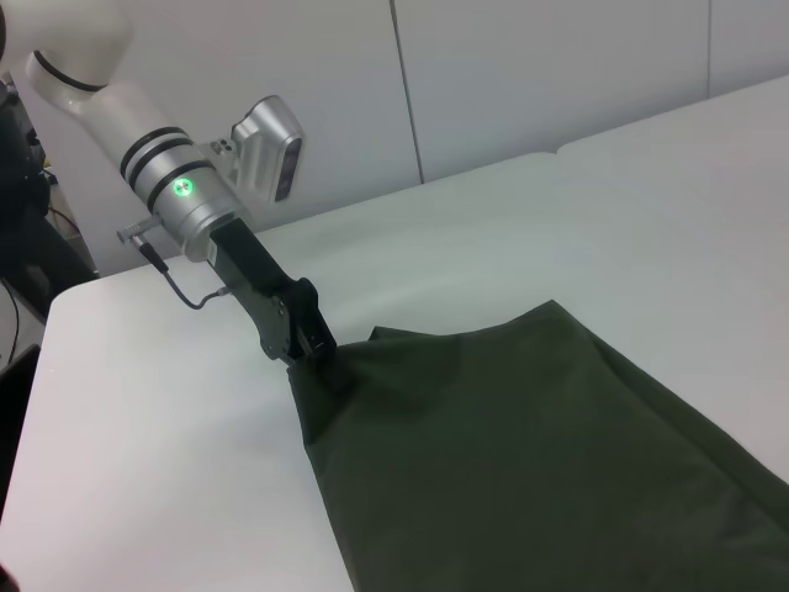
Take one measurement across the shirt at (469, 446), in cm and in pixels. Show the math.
Real size ≈ 28.1 cm
Edges: (305, 446), (741, 446)
Apparent size = 741 − 305 = 436 px
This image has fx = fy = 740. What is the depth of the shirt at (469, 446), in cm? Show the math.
Depth = focal length × real size / apparent size = 740 × 28.1 / 436 = 47.7 cm
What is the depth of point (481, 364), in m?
0.551
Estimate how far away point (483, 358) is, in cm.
55.5
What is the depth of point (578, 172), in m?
0.846
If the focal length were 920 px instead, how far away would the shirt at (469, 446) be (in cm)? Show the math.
Depth = focal length × real size / apparent size = 920 × 28.1 / 436 = 59.3 cm
